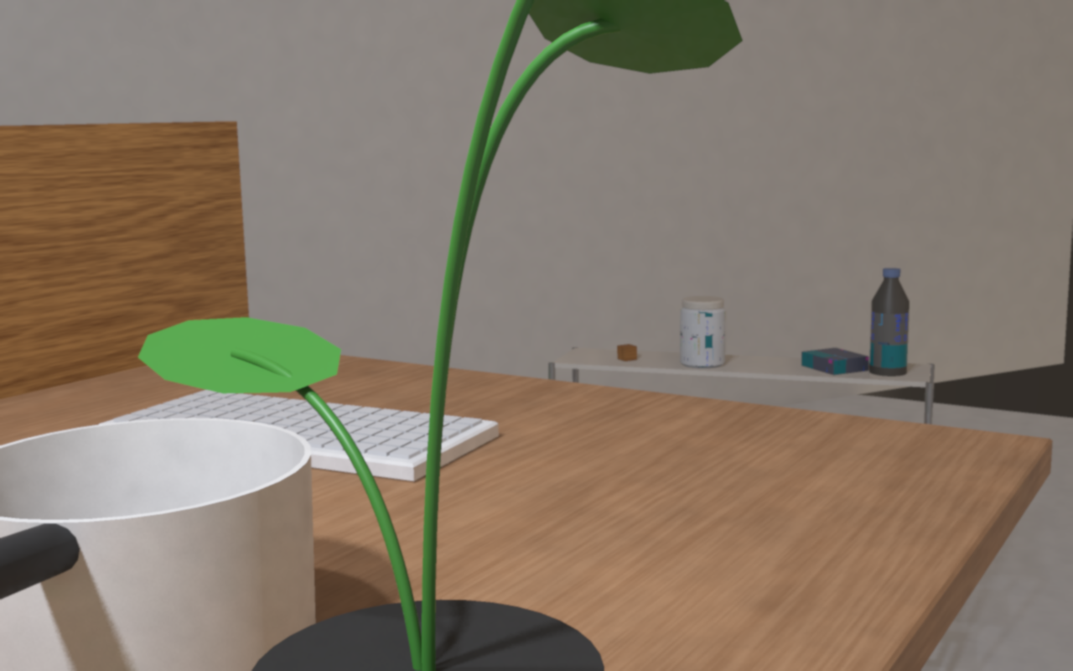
Input: Judging from the image, how far is the surface at column 89, row 644 from the surface at column 747, row 423? Round it.
Output: around 61 cm
Input: distance from camera to the surface at column 733, row 551? Round it.
Output: around 70 cm
Input: For this image, determine the depth of the surface at column 103, row 604. Round it.
Output: around 50 cm
Input: If I'm looking through this camera, how far away is the surface at column 49, row 1? Round it.
Output: around 335 cm
Input: Ranking the surface at column 89, row 644 and the surface at column 487, row 592 by distance from the camera, which comes out farther?
Output: the surface at column 487, row 592
Input: What's the z-distance of the surface at column 747, row 423 from the camera? Round it.
Output: around 99 cm
